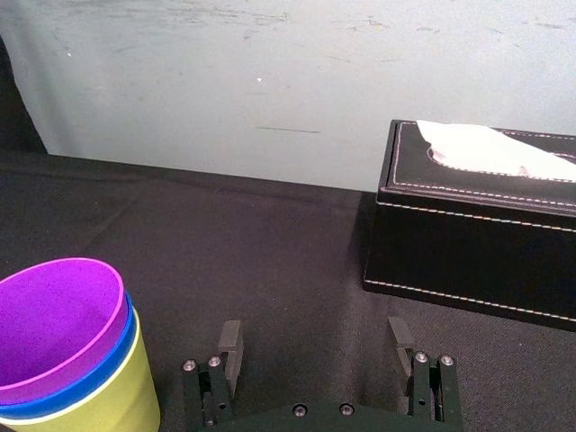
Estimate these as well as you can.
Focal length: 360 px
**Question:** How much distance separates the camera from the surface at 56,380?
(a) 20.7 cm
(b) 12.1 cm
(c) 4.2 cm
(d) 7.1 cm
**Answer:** (b)

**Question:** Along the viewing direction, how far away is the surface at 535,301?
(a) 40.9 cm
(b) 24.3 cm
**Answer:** (b)

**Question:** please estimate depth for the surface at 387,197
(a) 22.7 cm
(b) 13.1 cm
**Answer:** (a)

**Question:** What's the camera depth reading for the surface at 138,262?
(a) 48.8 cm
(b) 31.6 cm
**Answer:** (b)

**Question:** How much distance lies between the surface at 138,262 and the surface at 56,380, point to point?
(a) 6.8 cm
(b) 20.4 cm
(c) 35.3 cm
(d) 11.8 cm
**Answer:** (b)

